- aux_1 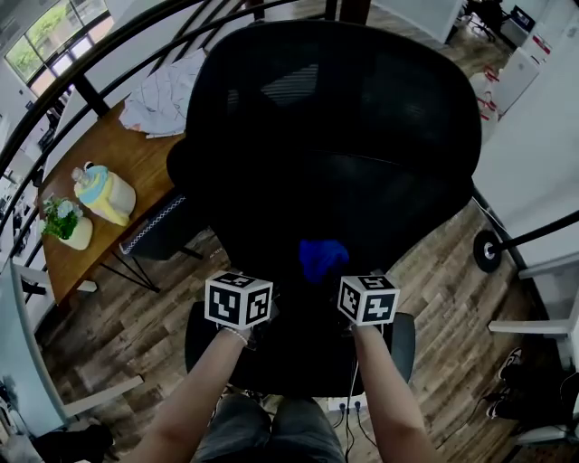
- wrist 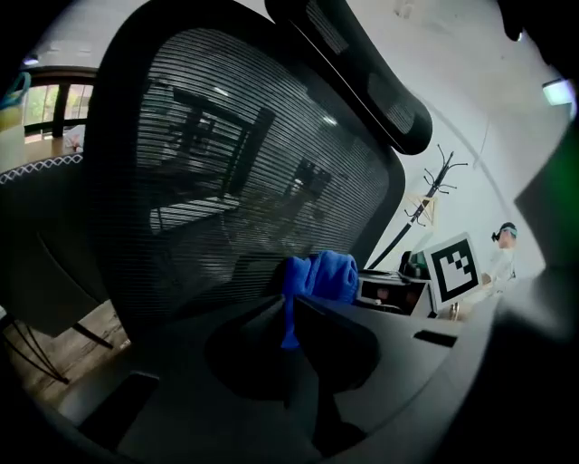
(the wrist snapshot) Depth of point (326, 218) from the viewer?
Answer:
roughly 8.8 inches
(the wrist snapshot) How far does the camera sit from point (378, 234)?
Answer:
roughly 12.2 inches
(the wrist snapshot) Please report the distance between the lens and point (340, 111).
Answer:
roughly 5.8 inches
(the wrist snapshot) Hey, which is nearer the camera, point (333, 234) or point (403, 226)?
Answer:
point (333, 234)
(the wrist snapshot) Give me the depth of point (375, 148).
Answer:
roughly 8.2 inches
